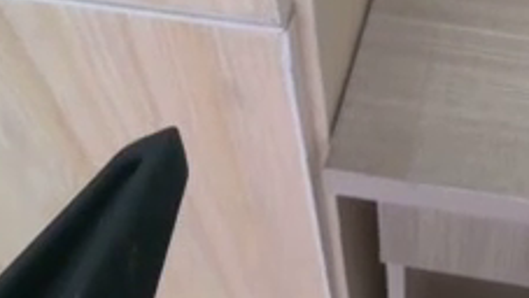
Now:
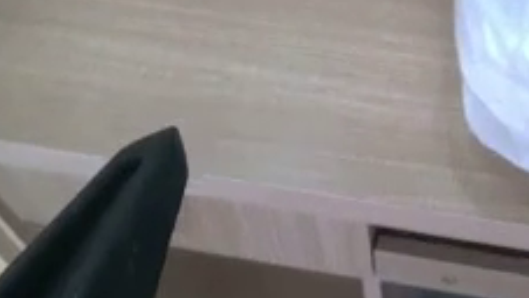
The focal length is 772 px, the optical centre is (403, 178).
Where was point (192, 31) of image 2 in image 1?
out of view
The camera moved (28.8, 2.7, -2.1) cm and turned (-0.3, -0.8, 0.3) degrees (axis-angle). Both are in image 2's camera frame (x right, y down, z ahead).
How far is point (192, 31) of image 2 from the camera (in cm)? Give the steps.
Match in image 1: out of view, so can't triangulate
Depth ≈ 51.2 cm
